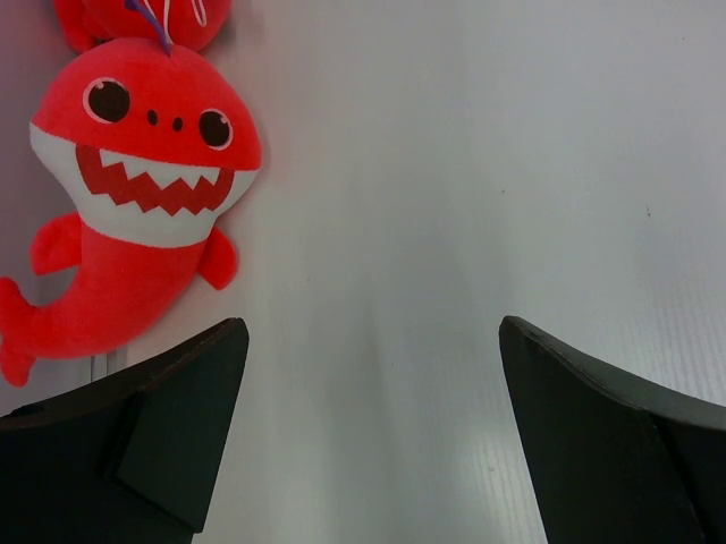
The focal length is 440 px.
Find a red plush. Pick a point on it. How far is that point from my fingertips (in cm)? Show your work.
Where the fingertips would meet: at (371, 329), depth ≈ 14.9 cm
Red plush: at (142, 130), depth ≈ 23.3 cm
Forward = object depth − fingertip depth = 23.3 − 14.9 = 8.4 cm
Right of the fingertips ≈ -12.1 cm
Down from the fingertips ≈ -9.4 cm
Total distance = √(forward² + right² + down²) = √(8.4² + (-12.1)² + (-9.4)²) = 17.5 cm
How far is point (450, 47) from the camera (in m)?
0.308
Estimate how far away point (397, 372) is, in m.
0.268
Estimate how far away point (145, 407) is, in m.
0.086
